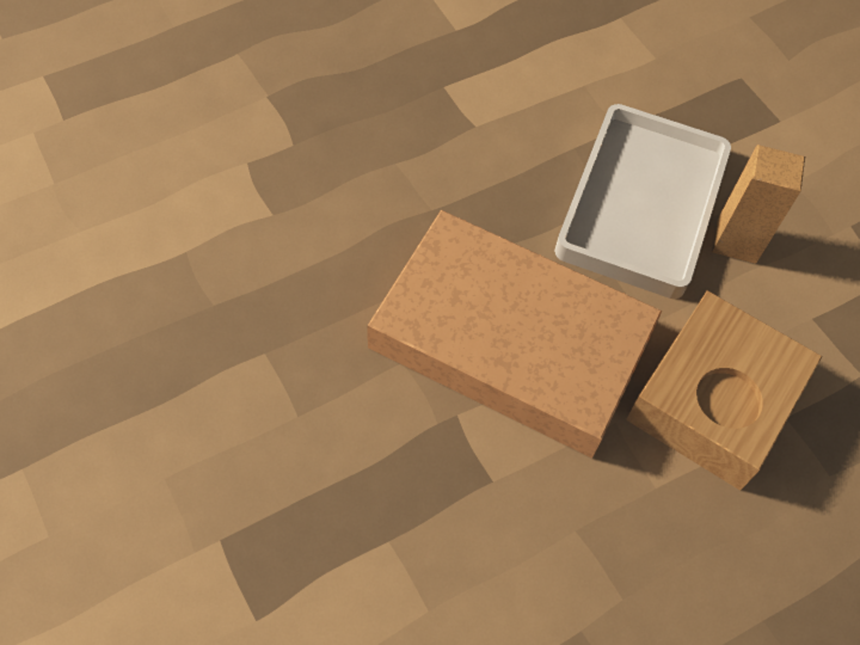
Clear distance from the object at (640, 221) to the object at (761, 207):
0.5 centimeters
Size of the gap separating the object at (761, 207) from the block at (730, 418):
3.7 centimeters
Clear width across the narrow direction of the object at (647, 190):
5.6 centimeters
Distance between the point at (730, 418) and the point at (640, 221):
11.0 centimeters
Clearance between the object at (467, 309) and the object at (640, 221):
1.6 centimeters
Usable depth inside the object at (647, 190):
0.8 centimeters
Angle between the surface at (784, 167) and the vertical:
90 degrees
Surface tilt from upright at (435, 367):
0 degrees
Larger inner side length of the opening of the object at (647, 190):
8.5 centimeters
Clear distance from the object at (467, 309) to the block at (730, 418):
0.6 centimeters
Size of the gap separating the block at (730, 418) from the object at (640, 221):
1.1 centimeters
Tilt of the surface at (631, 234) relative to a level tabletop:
0 degrees
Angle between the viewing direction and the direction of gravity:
29 degrees
